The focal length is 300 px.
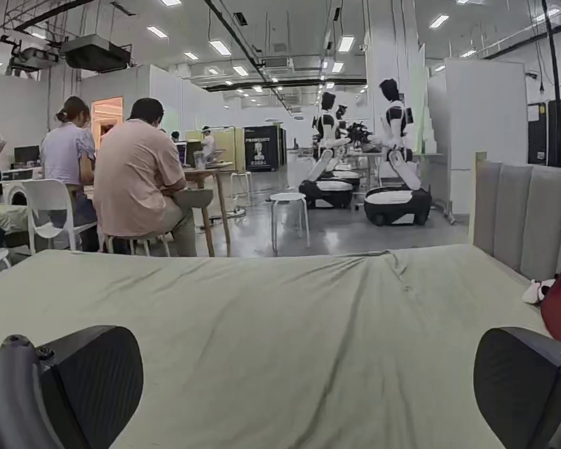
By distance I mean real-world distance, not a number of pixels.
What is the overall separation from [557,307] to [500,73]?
9.730ft

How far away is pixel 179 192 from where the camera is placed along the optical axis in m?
1.693

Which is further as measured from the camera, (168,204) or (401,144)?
(401,144)

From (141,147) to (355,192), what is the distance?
3208mm

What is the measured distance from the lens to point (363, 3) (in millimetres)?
4685

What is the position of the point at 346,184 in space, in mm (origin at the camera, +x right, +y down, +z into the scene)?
(836, -509, 3719)

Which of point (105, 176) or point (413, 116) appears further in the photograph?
point (413, 116)

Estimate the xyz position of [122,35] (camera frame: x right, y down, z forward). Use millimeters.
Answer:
(-3749, -4093, 5297)

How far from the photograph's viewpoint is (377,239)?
2542 millimetres

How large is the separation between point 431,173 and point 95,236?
11.431 feet

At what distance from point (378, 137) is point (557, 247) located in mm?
2322

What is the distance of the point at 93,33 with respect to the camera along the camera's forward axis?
4.829 metres

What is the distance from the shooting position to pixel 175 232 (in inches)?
71.95

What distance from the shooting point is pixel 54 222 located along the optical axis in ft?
5.168

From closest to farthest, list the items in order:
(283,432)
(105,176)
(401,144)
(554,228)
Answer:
(283,432) < (554,228) < (105,176) < (401,144)

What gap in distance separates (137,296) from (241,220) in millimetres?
2721

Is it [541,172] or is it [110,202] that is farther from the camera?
[110,202]

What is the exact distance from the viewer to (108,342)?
0.285ft

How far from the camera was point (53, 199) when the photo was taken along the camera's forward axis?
145.3 cm

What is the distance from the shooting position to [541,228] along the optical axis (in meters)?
0.621

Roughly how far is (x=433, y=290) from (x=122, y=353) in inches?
33.14

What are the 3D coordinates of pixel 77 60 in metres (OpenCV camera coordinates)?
(-4.512, -3.286, 4.843)

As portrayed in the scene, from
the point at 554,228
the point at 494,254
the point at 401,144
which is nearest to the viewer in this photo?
the point at 554,228
